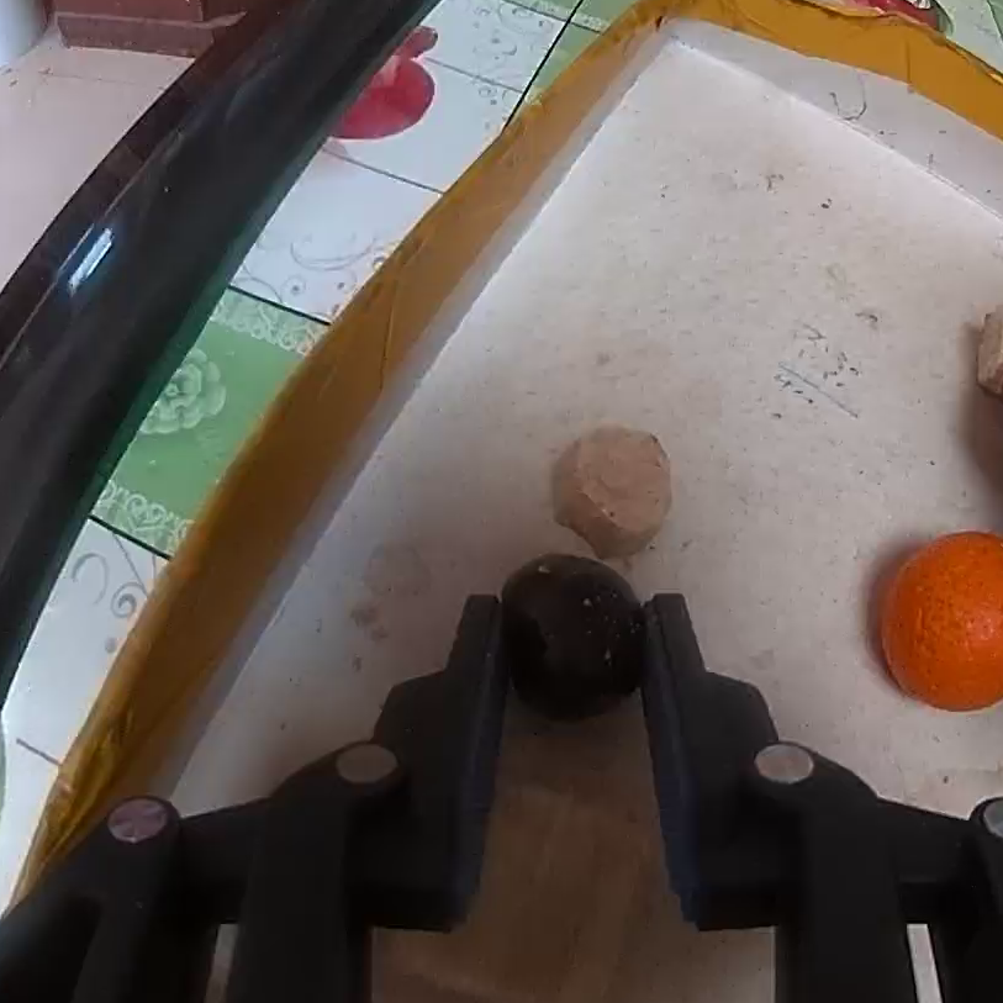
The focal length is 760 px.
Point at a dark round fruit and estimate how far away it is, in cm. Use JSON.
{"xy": [570, 616], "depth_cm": 11.3}
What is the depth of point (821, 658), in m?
0.140
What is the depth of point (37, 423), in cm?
12.3
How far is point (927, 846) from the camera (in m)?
0.065
